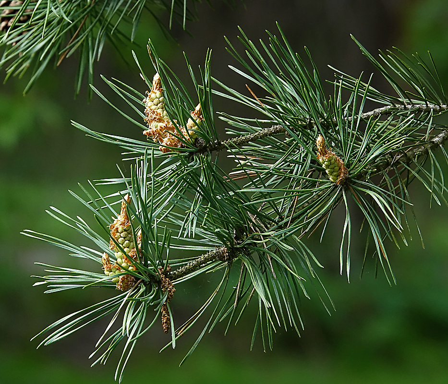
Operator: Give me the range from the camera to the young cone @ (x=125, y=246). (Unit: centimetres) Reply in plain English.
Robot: 33.5 cm, roughly.
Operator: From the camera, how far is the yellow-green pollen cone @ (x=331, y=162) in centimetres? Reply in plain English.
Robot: Looks like 34.5 cm.
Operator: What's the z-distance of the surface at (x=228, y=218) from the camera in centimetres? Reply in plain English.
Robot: It's about 35.0 cm away.
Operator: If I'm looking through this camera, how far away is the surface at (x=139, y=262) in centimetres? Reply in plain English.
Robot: The depth is 33.2 cm.
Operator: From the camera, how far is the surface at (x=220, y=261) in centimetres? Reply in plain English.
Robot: Roughly 35.3 cm.
